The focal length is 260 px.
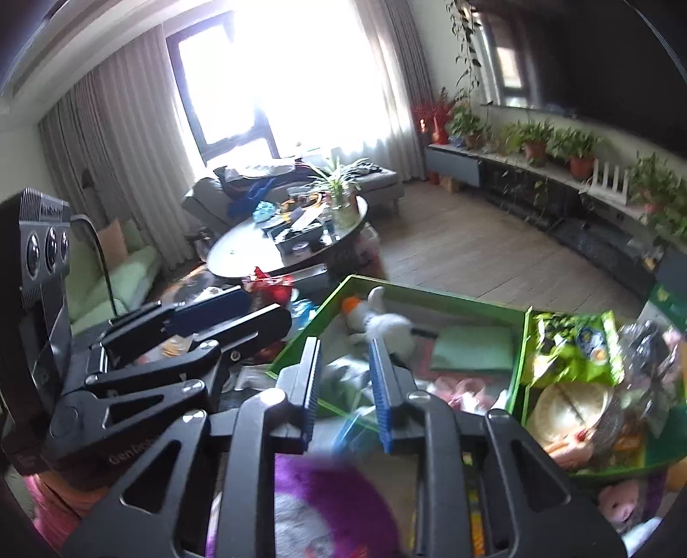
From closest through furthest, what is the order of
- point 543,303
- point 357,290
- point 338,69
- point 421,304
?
point 421,304
point 357,290
point 543,303
point 338,69

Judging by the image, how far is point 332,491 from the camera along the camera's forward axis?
22.3 centimetres

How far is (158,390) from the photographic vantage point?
0.225 feet

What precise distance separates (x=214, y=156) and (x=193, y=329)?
2458 millimetres

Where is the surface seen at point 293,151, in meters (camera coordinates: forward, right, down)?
(2.198, -0.481, -1.191)

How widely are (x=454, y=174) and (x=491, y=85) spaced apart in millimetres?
825

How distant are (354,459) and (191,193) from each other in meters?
1.675

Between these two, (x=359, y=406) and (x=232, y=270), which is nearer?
(x=359, y=406)

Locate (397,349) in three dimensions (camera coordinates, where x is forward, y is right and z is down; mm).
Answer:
(324, 65, 87)

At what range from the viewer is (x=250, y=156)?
213.2 cm

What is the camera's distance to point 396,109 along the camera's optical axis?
2057 mm

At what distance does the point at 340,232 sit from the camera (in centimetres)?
96.3

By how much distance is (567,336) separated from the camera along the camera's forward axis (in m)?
0.205

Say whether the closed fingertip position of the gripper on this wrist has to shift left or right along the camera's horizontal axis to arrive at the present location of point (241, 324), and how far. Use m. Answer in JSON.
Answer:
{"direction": "left", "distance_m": 0.049}

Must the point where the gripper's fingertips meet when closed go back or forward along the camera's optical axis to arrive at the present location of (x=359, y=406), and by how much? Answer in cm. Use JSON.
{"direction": "forward", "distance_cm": 14.1}

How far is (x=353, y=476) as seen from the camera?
0.772 ft

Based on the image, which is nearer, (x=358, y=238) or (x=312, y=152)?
(x=358, y=238)

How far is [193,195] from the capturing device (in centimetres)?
136.6

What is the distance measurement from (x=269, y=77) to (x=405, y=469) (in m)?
2.625

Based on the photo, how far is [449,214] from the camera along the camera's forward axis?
177.6 centimetres

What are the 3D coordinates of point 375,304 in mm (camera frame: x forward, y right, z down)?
(372, 41, 34)

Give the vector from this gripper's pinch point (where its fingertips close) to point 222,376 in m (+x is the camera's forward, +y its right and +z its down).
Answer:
(-0.042, -0.048, 0.000)

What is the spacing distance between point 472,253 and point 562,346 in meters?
1.262

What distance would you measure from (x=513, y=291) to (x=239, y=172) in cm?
166.9

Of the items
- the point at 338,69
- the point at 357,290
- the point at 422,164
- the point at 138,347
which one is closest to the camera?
the point at 138,347

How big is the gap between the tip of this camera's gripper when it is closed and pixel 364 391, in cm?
17.3

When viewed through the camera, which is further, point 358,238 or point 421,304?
point 358,238
